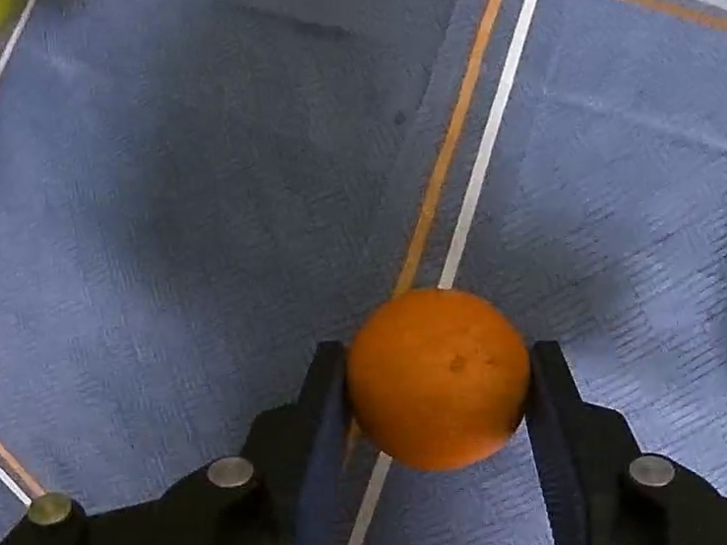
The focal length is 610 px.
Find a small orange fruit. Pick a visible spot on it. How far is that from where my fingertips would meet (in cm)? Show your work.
Where the fingertips would meet: at (437, 370), depth ≈ 12.9 cm
Small orange fruit: at (437, 364), depth ≈ 10.1 cm
Ahead = object depth − fingertip depth = 10.1 − 12.9 = -2.8 cm
Right of the fingertips ≈ 0.0 cm
Down from the fingertips ≈ -0.9 cm
Distance = √(ahead² + right² + down²) = √((-2.8)² + 0.0² + (-0.9)²) = 2.9 cm
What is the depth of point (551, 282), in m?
0.137
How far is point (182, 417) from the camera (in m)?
0.144
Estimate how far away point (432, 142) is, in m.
0.152
